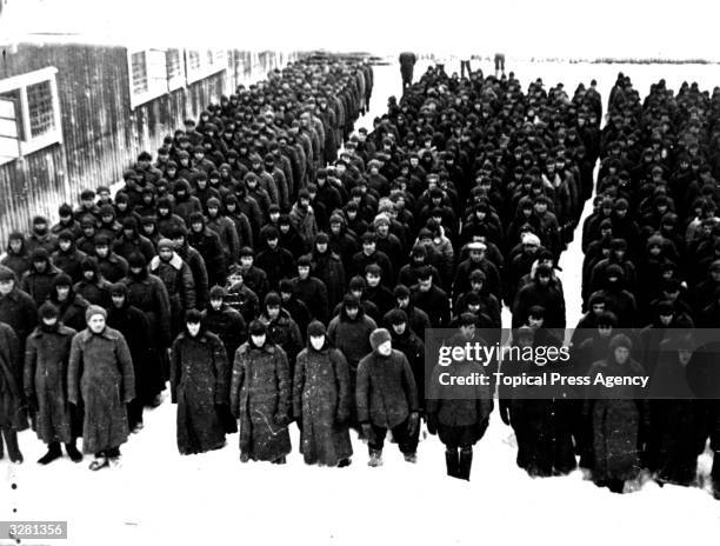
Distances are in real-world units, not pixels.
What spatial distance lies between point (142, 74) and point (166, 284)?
940 cm

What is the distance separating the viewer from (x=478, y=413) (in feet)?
21.2

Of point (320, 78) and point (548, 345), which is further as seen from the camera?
point (320, 78)

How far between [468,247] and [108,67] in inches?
340

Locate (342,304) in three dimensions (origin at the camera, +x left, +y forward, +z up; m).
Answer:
(0.15, 7.12, -0.27)

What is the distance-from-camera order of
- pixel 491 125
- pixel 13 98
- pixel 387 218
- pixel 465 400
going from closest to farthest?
pixel 465 400
pixel 387 218
pixel 13 98
pixel 491 125

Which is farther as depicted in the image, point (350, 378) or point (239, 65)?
point (239, 65)

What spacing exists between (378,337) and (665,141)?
9054 mm

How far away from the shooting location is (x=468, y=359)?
642cm

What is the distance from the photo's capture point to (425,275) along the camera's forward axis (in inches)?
307

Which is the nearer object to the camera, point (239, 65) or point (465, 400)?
point (465, 400)

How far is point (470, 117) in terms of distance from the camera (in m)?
15.8

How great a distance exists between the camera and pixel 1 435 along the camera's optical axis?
23.7 feet

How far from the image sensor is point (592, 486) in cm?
670

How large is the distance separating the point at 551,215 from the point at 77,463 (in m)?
6.11

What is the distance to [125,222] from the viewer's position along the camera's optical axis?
28.7 feet

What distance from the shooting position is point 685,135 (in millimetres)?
13750

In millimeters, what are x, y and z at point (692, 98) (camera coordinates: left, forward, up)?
(-7210, 17719, 3790)

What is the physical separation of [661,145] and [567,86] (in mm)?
15432

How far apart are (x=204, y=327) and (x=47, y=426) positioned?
1.54 metres

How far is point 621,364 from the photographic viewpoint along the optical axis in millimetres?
6336

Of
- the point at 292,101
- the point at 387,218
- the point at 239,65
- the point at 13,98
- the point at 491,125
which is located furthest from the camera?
the point at 239,65

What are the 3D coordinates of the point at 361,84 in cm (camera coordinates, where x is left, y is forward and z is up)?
(-5, 2303, 532)
